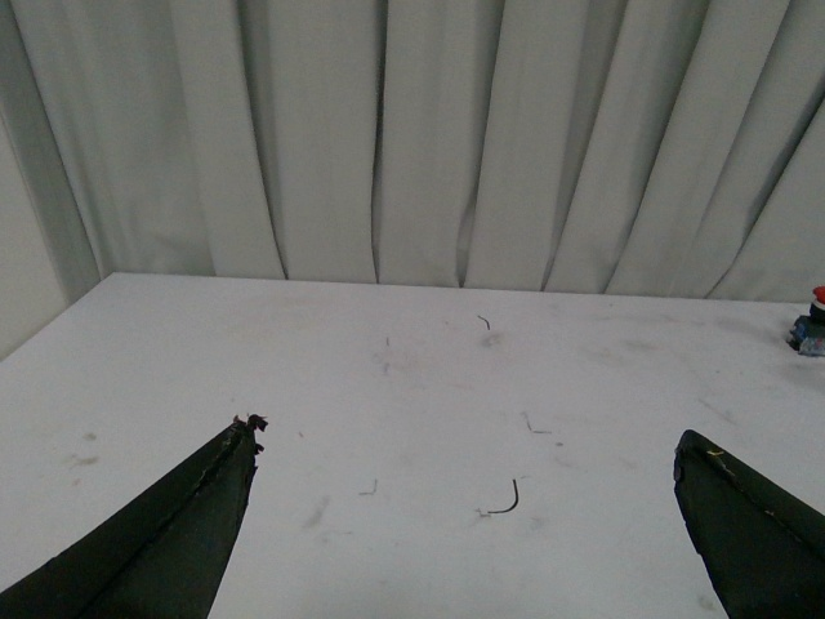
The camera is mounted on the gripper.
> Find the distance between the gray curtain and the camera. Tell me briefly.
The camera is 57.9cm from the gray curtain.
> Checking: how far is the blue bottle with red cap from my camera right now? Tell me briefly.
About 58.5cm from the camera.
